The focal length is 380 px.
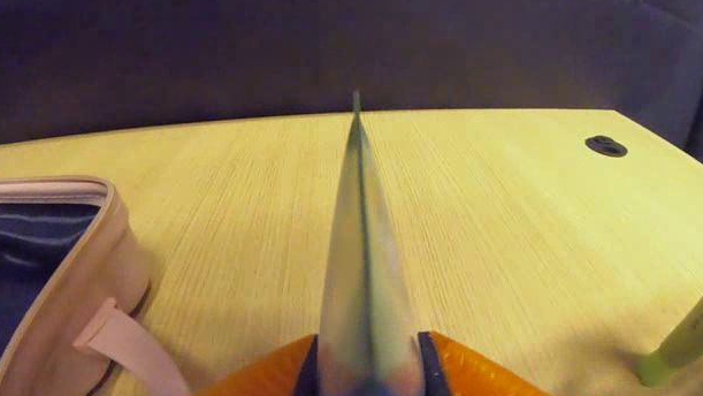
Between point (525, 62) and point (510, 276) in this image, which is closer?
point (510, 276)

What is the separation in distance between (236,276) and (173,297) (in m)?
0.05

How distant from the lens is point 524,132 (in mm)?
393

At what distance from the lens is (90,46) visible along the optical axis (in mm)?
326

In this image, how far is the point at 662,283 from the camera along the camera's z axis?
7.26 inches

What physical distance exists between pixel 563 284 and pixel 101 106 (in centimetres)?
55.3

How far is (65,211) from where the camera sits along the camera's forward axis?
0.614 feet

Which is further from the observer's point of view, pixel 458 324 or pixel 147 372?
pixel 458 324

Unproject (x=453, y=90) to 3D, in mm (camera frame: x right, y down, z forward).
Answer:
(126, -150, 424)

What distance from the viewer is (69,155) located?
1.301 ft

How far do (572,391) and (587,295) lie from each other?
7.8 centimetres

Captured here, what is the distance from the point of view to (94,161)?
380mm

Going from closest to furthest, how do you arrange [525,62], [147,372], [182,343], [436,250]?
[147,372]
[182,343]
[436,250]
[525,62]

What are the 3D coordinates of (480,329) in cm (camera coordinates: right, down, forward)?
(6.9, 8.3, 18.2)

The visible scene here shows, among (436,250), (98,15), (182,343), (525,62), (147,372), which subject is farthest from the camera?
(525,62)

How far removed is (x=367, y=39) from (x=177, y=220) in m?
0.28

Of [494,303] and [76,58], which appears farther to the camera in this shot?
[76,58]

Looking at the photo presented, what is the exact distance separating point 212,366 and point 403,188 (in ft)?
0.70

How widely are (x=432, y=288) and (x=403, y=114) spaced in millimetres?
290

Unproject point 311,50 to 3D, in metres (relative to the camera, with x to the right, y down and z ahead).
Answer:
(-0.046, -0.183, 0.372)

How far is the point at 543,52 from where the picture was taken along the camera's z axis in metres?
0.38

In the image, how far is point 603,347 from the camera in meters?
0.16

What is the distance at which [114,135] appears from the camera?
43.8 cm
